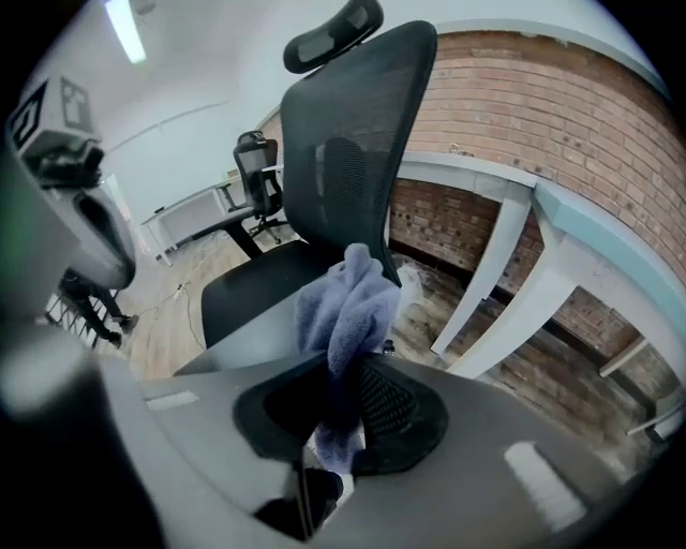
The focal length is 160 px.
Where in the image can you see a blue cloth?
(348, 305)

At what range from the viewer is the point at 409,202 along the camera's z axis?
1.00 metres

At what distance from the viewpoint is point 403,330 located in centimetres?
78.1

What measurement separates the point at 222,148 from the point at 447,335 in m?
3.78

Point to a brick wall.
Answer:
(536, 97)

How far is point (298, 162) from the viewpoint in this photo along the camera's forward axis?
419mm

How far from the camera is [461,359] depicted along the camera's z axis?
0.34 m

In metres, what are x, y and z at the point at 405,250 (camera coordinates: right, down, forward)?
(0.473, -0.199, 1.245)

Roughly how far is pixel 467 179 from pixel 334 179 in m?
0.30

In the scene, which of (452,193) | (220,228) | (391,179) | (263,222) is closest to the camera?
(391,179)

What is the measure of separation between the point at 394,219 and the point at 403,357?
3.126 feet

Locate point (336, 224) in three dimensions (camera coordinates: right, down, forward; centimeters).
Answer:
(-2.6, -12.5, 38.9)

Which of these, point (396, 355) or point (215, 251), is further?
point (215, 251)

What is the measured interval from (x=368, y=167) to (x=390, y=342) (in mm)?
666

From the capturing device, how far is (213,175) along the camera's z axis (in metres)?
2.08

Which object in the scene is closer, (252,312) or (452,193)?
(252,312)

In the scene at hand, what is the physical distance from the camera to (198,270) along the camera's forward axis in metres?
1.47

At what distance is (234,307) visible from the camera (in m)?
0.39

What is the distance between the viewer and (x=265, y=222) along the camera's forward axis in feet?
5.59
